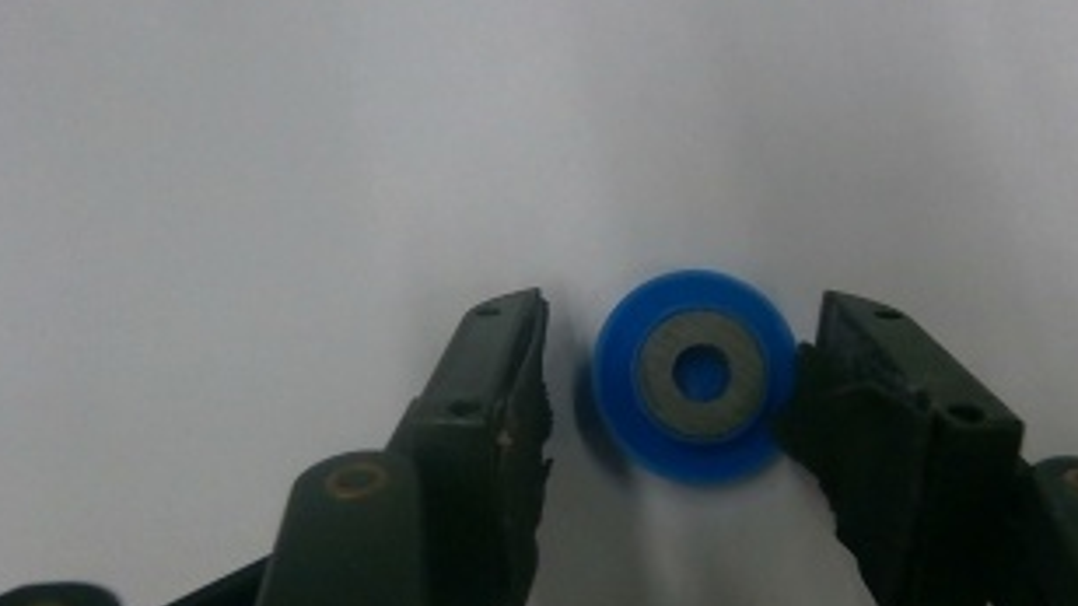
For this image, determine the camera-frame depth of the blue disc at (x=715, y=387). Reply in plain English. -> The distance between the lens and the blue disc at (x=715, y=387) is 3.9 inches.
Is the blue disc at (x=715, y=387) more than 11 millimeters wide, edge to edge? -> Yes.
